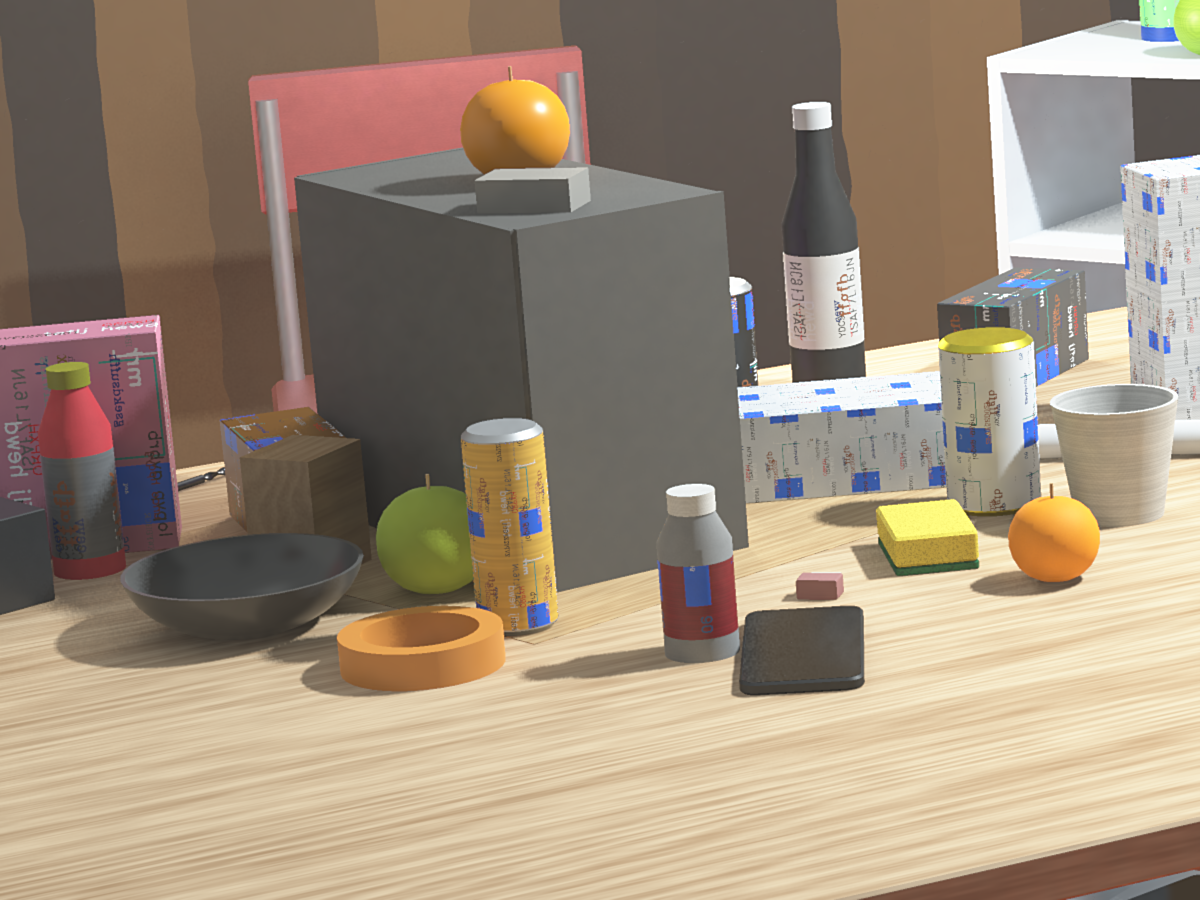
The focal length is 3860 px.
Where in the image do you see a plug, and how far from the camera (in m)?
(819, 586), 2.520 m

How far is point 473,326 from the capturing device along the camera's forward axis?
259.6 centimetres

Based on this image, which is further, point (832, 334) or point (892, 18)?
point (892, 18)

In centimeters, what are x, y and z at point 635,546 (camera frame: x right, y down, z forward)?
(2.4, 6.5, 261.2)

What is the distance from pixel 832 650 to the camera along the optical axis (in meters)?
2.384

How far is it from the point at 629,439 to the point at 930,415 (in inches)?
10.75

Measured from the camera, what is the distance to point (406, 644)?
2.483m

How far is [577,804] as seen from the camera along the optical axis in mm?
2165

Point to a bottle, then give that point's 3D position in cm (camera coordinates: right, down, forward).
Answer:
[696,579], at (6.0, 8.0, 239.5)

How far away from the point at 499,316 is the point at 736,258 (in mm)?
3058

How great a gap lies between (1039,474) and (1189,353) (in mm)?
224

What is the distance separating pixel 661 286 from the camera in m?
2.588

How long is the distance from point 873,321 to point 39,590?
3.099 m

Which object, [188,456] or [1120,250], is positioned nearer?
[1120,250]

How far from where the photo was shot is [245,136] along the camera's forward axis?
5.486 metres

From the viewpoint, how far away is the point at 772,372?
3.181m

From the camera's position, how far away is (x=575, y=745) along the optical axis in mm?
2268

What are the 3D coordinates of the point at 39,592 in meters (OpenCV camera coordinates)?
(-0.387, 0.098, 2.660)
